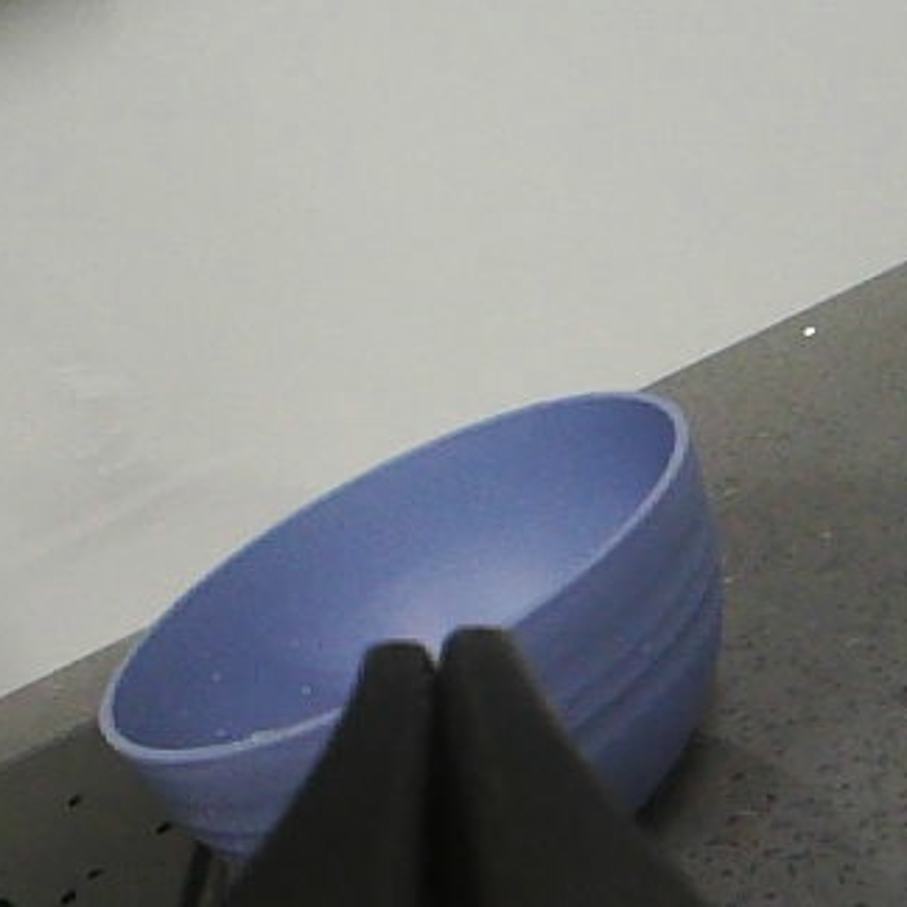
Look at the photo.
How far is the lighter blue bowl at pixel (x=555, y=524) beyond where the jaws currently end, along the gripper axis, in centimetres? 23.6 centimetres
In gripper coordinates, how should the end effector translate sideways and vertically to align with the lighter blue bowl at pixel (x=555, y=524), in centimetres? Right: 3.3 centimetres, down: 10.2 centimetres
